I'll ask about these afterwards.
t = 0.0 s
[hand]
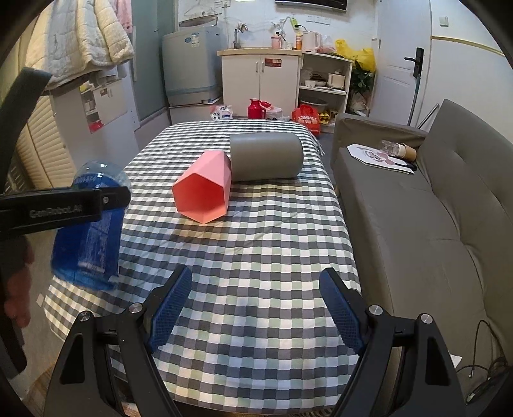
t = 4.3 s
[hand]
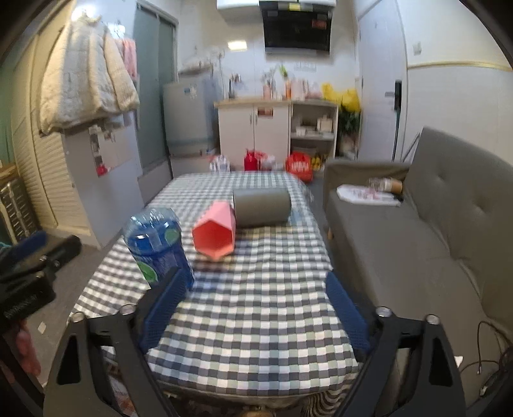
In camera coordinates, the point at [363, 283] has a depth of 52.9 centimetres.
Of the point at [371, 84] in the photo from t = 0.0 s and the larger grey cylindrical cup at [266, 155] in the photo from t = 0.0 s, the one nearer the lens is the larger grey cylindrical cup at [266, 155] in the photo from t = 0.0 s.
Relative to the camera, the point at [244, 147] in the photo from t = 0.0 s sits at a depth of 25.2 centimetres.
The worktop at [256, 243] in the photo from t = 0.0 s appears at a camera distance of 21.6 centimetres.
